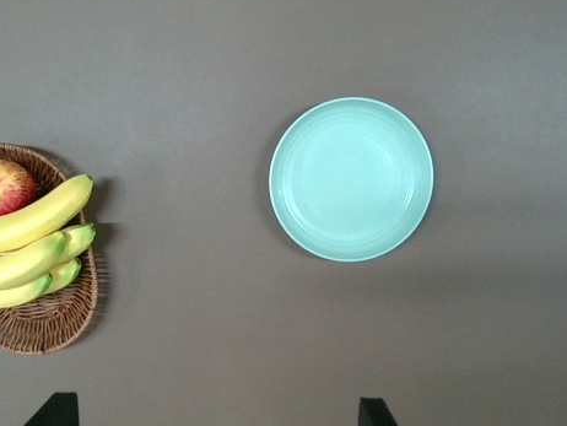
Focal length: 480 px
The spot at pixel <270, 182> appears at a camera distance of five hundred eighty-eight millimetres.
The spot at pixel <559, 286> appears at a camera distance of six hundred thirty-five millimetres.
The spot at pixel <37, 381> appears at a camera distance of six hundred forty-four millimetres.
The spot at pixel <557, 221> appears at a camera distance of six hundred twenty-four millimetres.
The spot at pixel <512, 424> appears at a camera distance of six hundred fifty-seven millimetres.
